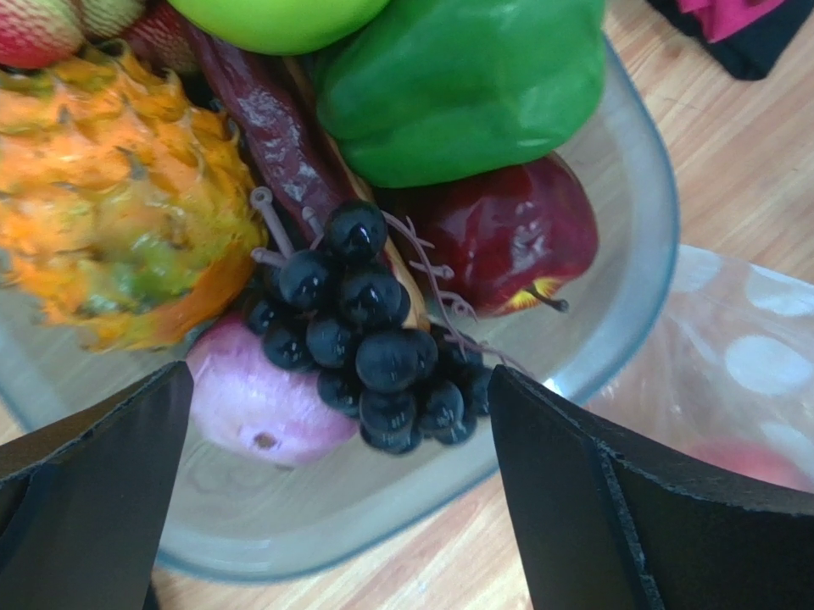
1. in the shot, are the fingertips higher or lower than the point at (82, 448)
higher
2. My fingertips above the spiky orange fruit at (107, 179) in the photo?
no
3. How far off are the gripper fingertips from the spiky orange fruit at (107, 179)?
roughly 3.7 inches
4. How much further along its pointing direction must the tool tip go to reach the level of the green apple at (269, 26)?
roughly 2.6 inches
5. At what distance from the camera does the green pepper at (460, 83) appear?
roughly 6.1 inches
